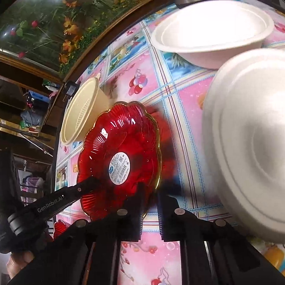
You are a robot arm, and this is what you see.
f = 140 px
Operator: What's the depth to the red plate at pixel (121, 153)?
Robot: 0.179 m
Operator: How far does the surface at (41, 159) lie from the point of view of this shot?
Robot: 2.825 m
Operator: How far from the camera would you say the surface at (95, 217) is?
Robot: 0.154 m
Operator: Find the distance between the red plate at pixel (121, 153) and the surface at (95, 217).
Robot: 0.096 m
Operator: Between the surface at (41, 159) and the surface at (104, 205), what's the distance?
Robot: 3.762 m
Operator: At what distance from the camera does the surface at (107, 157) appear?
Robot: 0.195 m
